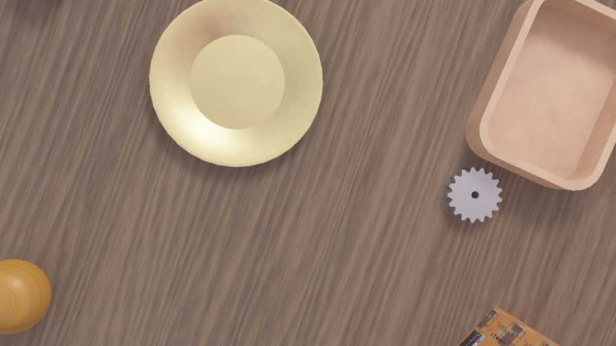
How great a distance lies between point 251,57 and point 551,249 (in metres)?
0.335

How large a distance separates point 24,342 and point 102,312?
74mm

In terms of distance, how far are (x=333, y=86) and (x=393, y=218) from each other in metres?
0.135

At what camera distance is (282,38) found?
1.921ft

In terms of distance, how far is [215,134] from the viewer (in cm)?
58.6

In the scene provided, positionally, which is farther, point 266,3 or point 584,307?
point 584,307

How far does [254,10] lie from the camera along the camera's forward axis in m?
0.581

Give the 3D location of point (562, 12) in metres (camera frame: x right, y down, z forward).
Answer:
(0.239, -0.150, 0.608)

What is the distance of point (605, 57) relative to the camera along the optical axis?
0.612 m

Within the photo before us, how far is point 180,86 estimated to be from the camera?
0.583 meters

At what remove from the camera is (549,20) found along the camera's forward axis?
60.8cm

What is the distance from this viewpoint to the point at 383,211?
1.984ft

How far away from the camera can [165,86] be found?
0.578 m

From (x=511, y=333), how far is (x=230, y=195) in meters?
0.273

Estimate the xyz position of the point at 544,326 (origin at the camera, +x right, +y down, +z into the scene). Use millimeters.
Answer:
(224, 146, 616)
